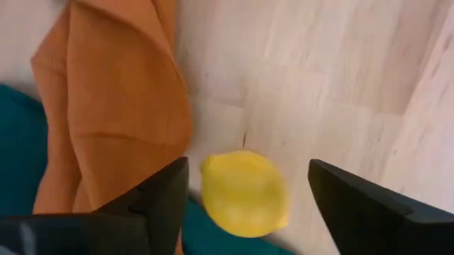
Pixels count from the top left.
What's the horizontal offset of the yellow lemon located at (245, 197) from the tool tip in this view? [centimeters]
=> 0.1 to the left
